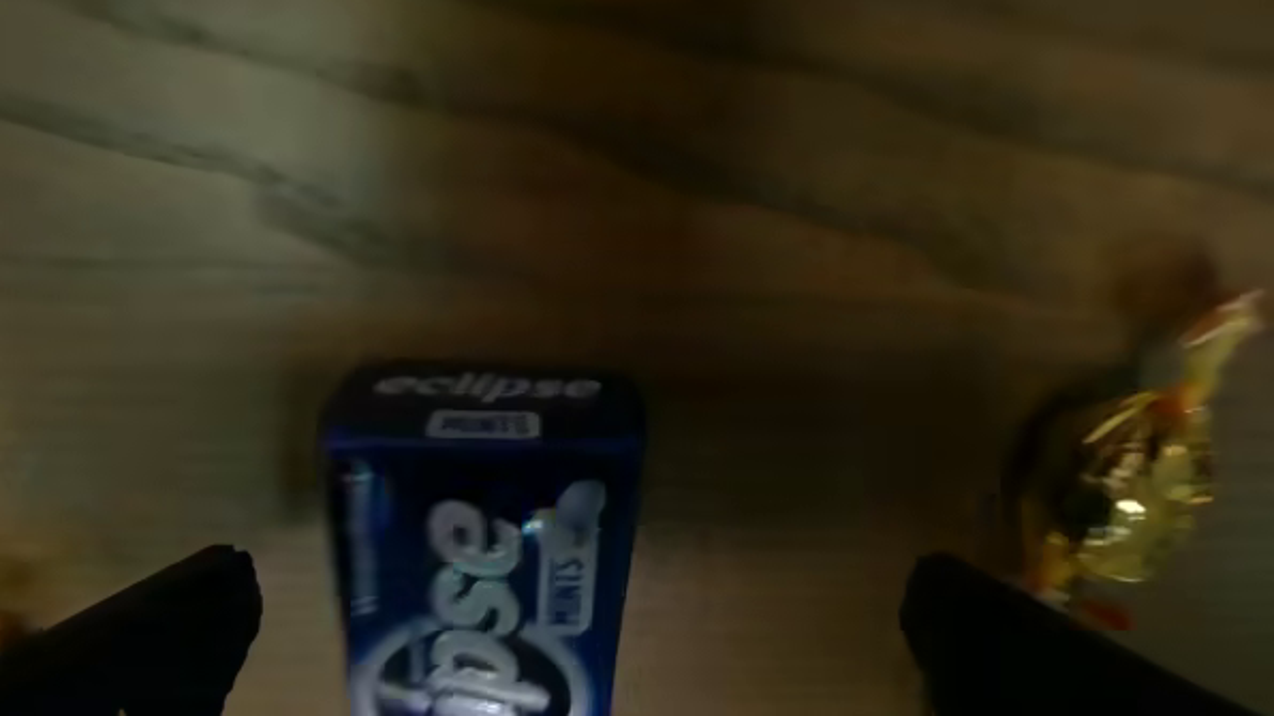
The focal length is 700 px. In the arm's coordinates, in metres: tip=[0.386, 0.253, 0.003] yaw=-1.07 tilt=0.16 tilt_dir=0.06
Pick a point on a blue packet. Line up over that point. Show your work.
Blue packet: at (486, 569)
Where the gripper would land: (588, 552)
Gap right in the image ≈ -0.014 m
Gap up in the image ≈ 0.003 m
Image right, in the arm's axes = (cos(yaw), sin(yaw)) = (cos(-1.07), sin(-1.07)) = (0.480, -0.877)
Image up, in the arm's axes = (-sin(yaw), cos(yaw)) = (0.877, 0.480)
Move = gap right * image right + gap up * image up = -0.014 * (0.480, -0.877) + 0.003 * (0.877, 0.480) = (-0.004, 0.014) m
Goal = tip + move = (0.386, 0.253) + (-0.004, 0.014) = (0.382, 0.267) m
Length of the move = sqrt((-0.004)^2 + 0.014^2) = 0.015 m
Already lined up (within 0.02 m)? 0.015 < 0.02, so yes
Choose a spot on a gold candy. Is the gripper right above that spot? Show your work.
Gold candy: at (1114, 484)
Where the gripper would land: (588, 552)
Gap right in the image ≈ 0.079 m
Gap up in the image ≈ 0.009 m
Image right, in the arm's axes = (cos(yaw), sin(yaw)) = (cos(-1.07), sin(-1.07)) = (0.480, -0.877)
Image up, in the arm's axes = (-sin(yaw), cos(yaw)) = (0.877, 0.480)
Move = gap right * image right + gap up * image up = 0.079 * (0.480, -0.877) + 0.009 * (0.877, 0.480) = (0.046, -0.065) m
Goal = tip + move = (0.386, 0.253) + (0.046, -0.065) = (0.432, 0.188) m
Length of the move = sqrt(0.046^2 + (-0.065)^2) = 0.080 m
Lined up (within 0.02 m)? 0.080 >= 0.02, so no
